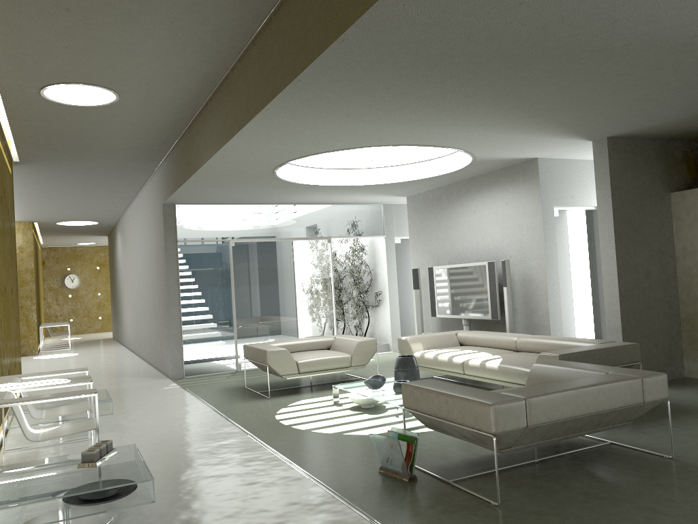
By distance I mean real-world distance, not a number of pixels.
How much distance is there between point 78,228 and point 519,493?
53.4 feet

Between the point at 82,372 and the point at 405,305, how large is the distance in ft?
22.4

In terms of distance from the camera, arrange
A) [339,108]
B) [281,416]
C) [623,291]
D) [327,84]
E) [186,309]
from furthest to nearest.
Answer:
[186,309]
[623,291]
[281,416]
[339,108]
[327,84]

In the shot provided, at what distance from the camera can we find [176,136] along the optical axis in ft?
25.4

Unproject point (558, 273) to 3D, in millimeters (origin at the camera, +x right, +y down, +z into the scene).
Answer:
(2604, 140, 7509)

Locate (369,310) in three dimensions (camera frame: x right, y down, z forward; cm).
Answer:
(40, 93, 1170)

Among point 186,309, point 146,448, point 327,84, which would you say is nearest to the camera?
point 327,84

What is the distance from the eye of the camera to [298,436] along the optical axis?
5257 millimetres

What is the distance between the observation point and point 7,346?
257 inches

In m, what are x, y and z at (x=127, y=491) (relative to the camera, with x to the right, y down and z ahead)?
(-1.27, 1.32, 3.47)

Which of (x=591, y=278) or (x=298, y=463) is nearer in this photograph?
(x=298, y=463)

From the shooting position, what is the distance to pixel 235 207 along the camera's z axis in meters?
9.86

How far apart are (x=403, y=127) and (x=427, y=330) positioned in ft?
16.4

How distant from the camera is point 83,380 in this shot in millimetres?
4767

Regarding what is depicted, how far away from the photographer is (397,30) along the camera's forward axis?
339 centimetres

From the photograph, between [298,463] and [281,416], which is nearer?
[298,463]

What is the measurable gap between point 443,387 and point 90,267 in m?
21.5

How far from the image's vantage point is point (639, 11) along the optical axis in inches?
132

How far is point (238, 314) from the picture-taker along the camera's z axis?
32.0 feet

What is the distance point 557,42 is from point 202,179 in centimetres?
491

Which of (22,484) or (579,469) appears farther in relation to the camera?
(579,469)

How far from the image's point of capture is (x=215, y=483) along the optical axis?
4.12 metres

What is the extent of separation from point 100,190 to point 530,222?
25.8ft
